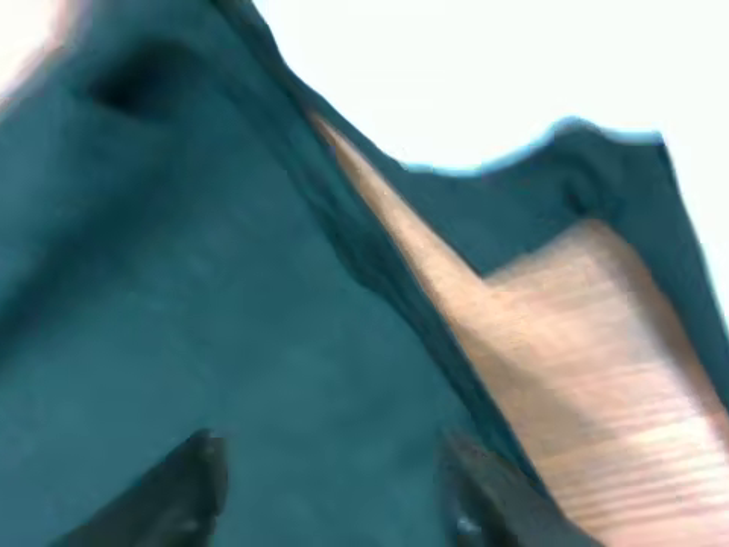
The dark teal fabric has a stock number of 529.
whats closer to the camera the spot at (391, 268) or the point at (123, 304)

the spot at (391, 268)

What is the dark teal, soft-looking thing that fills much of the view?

It is a piece of fabric, possibly a garment.

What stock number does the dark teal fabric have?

529

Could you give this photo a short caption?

Dark teal fabric over a wood-grain surface

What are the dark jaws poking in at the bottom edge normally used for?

They are normally used for gripping and picking things up.

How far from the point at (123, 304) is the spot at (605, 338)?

roughly 17.3 centimeters

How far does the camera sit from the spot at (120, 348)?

roughly 19.4 centimeters

